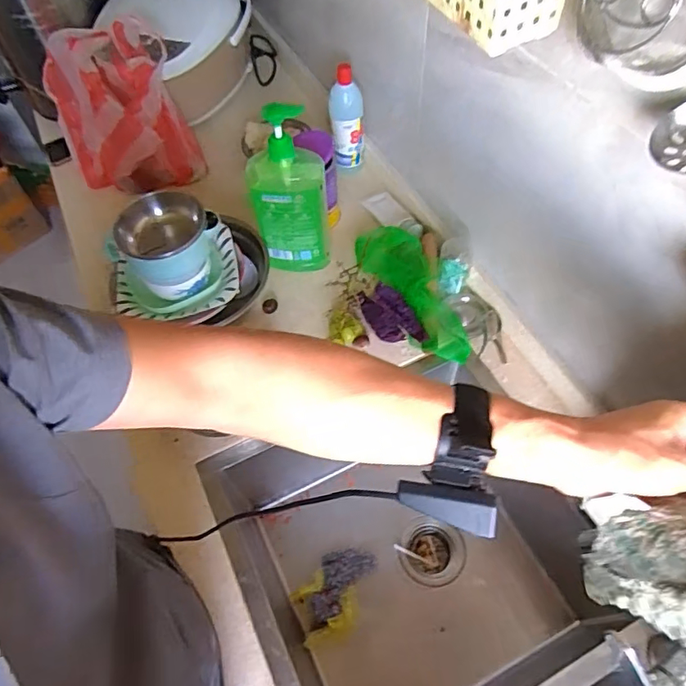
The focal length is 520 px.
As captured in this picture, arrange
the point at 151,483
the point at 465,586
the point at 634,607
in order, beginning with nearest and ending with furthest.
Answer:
the point at 634,607 < the point at 151,483 < the point at 465,586

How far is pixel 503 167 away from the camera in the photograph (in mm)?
728

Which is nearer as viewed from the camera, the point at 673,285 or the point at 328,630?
the point at 673,285

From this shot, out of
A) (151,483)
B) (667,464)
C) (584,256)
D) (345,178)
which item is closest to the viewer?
(667,464)

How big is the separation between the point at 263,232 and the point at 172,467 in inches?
15.02

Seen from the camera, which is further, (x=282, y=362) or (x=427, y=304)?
(x=427, y=304)

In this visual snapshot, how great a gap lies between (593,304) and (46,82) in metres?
0.99

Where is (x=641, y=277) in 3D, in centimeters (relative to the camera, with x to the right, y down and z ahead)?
(32.5, -7.1, 56.2)

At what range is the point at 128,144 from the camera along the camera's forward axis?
942mm

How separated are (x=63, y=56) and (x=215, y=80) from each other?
0.29 meters

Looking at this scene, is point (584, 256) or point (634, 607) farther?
point (584, 256)

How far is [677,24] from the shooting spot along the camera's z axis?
380mm

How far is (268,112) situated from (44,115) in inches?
30.28

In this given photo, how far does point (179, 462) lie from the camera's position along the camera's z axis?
72.3cm

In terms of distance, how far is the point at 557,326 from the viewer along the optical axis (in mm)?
730

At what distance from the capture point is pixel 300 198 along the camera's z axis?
0.76 metres

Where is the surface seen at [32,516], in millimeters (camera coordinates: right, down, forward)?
(-171, 95, 284)

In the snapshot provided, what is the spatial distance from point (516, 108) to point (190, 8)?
2.530 feet

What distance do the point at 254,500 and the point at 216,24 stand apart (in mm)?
936

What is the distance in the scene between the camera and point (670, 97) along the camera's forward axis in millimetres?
434

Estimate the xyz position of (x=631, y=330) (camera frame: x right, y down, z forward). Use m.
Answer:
(0.336, -0.015, 0.601)

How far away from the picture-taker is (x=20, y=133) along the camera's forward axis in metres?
2.09

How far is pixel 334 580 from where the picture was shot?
800mm
